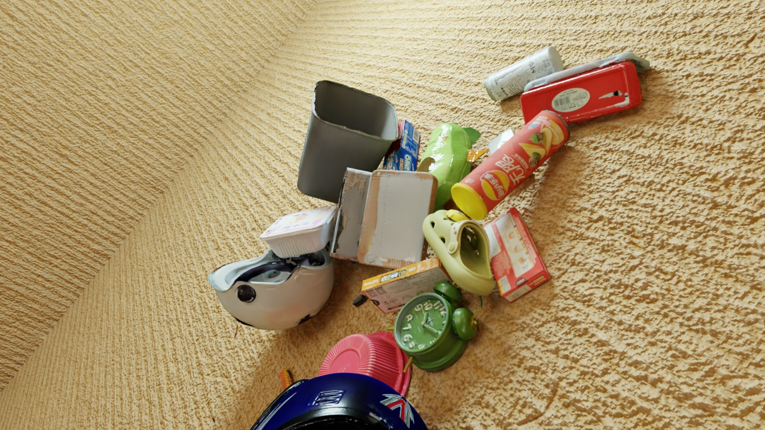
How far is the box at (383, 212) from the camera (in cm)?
103.2
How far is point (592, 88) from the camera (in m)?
0.890
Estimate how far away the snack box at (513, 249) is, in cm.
85.8
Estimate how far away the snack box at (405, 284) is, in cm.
92.5
